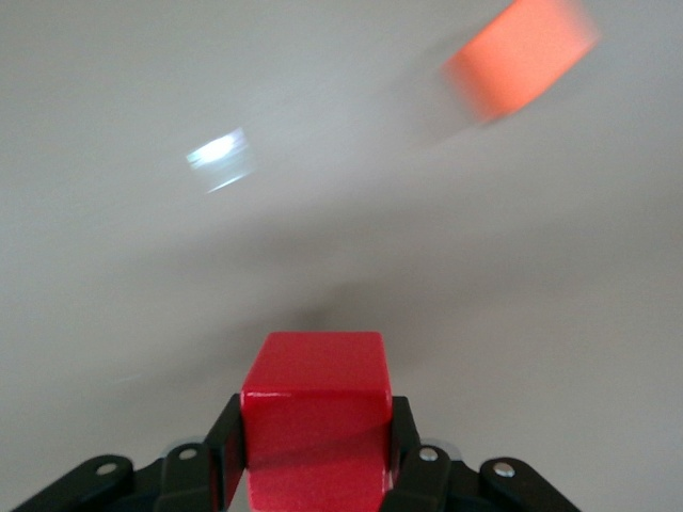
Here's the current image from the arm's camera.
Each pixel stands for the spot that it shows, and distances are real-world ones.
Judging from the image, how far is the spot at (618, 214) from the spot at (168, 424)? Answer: Somewhere around 0.37 m.
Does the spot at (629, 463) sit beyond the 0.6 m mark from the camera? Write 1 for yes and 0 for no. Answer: 0
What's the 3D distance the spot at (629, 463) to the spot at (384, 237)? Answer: Somewhere around 0.30 m.
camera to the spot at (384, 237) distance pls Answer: I'd estimate 0.29 m.
